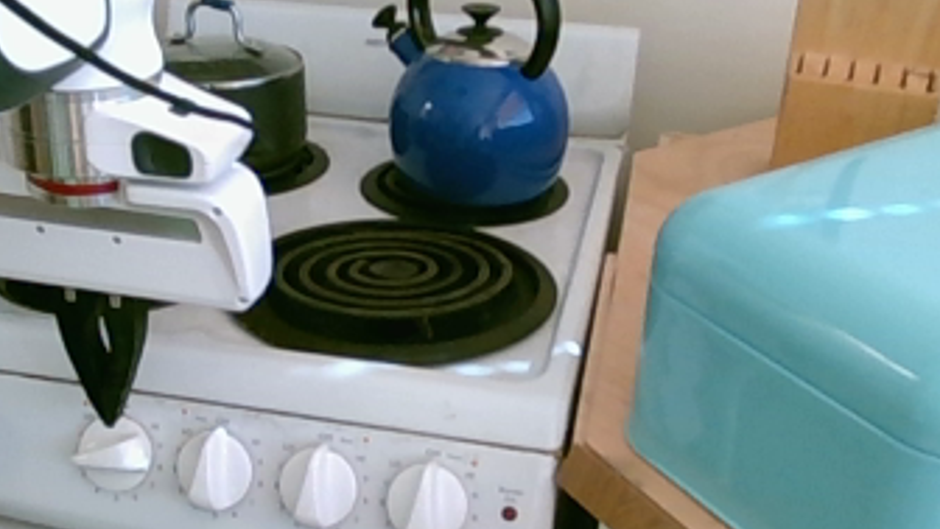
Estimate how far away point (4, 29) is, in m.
0.444
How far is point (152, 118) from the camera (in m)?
0.553
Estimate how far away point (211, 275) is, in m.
0.598
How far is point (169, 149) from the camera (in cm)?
55.0
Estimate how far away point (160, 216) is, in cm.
59.0
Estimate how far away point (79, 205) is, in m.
0.596
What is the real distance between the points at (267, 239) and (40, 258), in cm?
12.9
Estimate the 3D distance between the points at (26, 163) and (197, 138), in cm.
8.9
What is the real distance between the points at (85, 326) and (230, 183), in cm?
13.8
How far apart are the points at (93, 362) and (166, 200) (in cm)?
13.0
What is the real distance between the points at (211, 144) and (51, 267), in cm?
13.2
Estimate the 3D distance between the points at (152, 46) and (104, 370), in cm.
19.9
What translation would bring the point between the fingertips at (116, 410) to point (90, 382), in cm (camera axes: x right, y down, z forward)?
-1.0, -1.8, -2.0
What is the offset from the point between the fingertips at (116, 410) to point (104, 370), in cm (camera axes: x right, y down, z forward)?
0.1, -2.5, -2.7
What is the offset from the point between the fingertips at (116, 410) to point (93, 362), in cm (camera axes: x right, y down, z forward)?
-0.6, -3.0, -2.8
